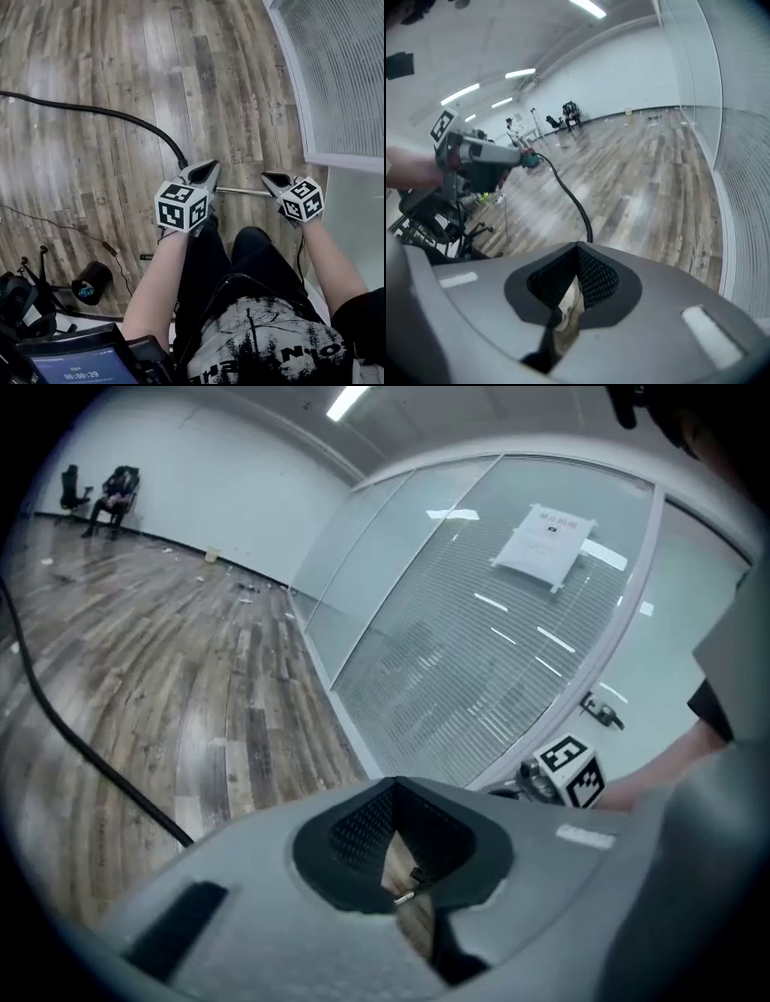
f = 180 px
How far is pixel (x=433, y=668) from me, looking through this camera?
0.857m
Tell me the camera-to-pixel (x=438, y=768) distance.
0.765m
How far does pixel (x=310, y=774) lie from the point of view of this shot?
0.764m
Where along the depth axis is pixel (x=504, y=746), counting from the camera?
0.606m
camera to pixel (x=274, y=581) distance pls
3.137m
